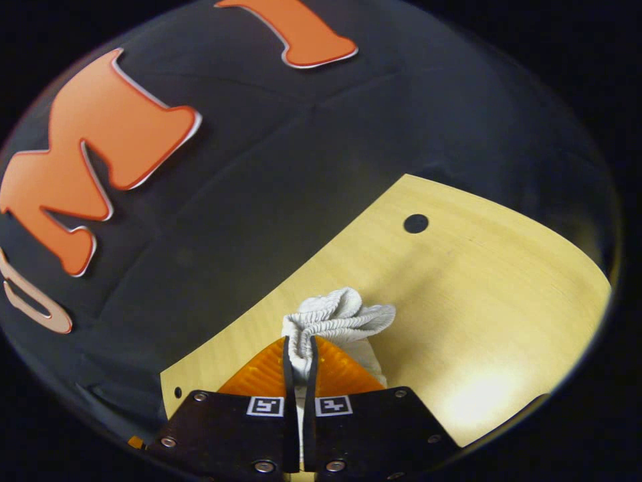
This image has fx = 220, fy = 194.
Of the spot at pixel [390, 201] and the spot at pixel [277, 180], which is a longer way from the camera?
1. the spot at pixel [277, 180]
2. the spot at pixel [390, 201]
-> 2. the spot at pixel [390, 201]
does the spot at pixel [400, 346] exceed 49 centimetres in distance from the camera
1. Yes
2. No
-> 2. No
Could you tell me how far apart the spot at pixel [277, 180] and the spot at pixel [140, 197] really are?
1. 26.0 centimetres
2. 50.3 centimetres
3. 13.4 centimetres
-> 1. 26.0 centimetres
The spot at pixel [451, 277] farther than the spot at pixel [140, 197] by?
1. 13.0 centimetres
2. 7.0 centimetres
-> 2. 7.0 centimetres
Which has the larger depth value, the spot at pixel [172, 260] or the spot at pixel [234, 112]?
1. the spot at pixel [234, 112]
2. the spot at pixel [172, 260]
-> 2. the spot at pixel [172, 260]
